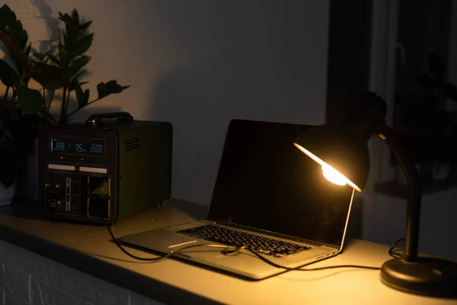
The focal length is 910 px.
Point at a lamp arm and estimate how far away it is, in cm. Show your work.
Pixel: (410, 192)
Opposite edges: (385, 123), (417, 258)
Apparent span = sqrt((417 - 385)**2 + (258 - 123)**2) = 139 px
Actual span ~ 22.3 cm
Depth = focal length * actual span / apparent span = 910 * 22.3 / 139 = 146.0 cm
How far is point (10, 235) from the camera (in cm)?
180.6
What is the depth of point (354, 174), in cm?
144.5
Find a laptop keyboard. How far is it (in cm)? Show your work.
Pixel: (243, 240)
Opposite edges: (177, 231), (310, 248)
Apparent span = sqrt((310 - 177)**2 + (248 - 231)**2) = 134 px
Actual span ~ 24.6 cm
Depth = focal length * actual span / apparent span = 910 * 24.6 / 134 = 167.1 cm
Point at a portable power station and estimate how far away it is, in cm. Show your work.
Pixel: (104, 167)
Opposite edges: (40, 182), (170, 152)
Apparent span = sqrt((170 - 40)**2 + (182 - 152)**2) = 133 px
Actual span ~ 26.8 cm
Depth = focal length * actual span / apparent span = 910 * 26.8 / 133 = 183.4 cm
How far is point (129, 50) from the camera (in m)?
2.197
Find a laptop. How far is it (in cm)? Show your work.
Pixel: (260, 207)
Opposite edges: (128, 243), (347, 186)
Apparent span = sqrt((347 - 128)**2 + (243 - 186)**2) = 226 px
Actual span ~ 43.4 cm
Depth = focal length * actual span / apparent span = 910 * 43.4 / 226 = 174.8 cm
